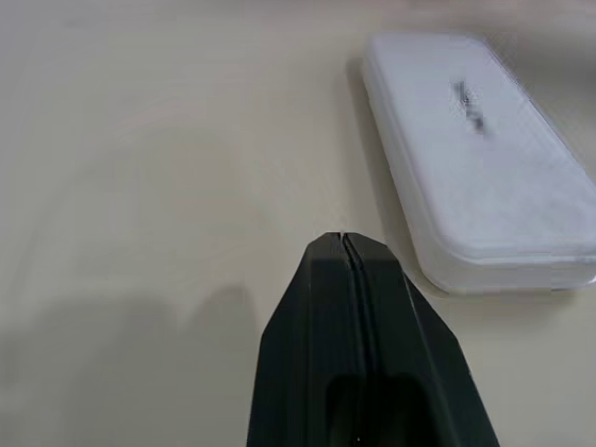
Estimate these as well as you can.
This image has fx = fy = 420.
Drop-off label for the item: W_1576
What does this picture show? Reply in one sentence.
A black gripper points over a pale surface, with a white rounded rectangular case with a dark mark on top lying to the right.
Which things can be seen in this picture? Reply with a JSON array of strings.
["white rounded rectangular case", "black gripper fingers", "pale tabletop"]
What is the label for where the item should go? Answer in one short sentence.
The drop-off label is W_1576.
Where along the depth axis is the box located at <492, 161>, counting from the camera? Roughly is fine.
162 mm.
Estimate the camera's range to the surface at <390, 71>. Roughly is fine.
207 mm.
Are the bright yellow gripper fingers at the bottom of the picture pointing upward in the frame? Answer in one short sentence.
The gripper fingers do point upward in the frame, but they are black, not yellow.
